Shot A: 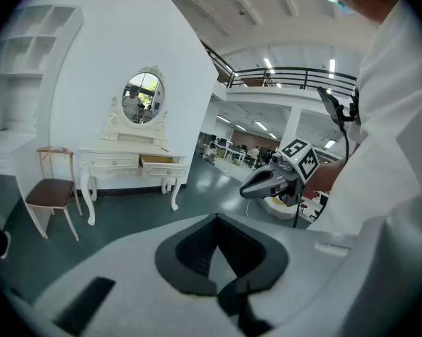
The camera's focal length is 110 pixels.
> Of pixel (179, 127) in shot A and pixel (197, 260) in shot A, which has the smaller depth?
pixel (197, 260) in shot A
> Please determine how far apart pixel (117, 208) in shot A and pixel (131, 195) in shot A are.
roughly 0.305 m
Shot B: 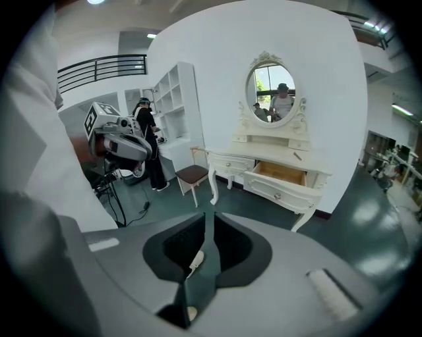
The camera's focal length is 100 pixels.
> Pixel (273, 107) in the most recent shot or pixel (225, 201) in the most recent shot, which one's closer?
pixel (273, 107) in the most recent shot
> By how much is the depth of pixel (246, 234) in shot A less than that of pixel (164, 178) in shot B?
1.569 m
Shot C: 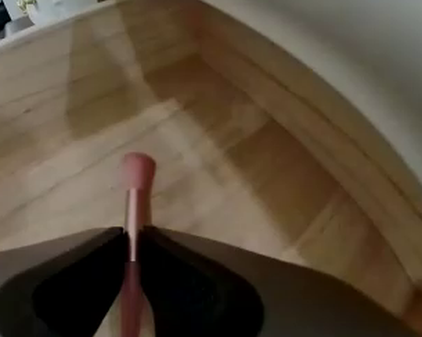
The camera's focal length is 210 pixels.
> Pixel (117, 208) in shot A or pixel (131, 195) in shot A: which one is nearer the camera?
pixel (117, 208) in shot A
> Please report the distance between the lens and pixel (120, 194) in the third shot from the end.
roughly 1.247 m
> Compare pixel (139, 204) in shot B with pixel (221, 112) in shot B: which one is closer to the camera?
pixel (221, 112) in shot B
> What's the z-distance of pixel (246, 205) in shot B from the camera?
roughly 1.197 m
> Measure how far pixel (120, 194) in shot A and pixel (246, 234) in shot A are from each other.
roughly 1.753 m
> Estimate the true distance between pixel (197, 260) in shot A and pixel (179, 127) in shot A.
roughly 1.646 m
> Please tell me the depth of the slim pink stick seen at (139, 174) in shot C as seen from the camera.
roughly 0.119 m
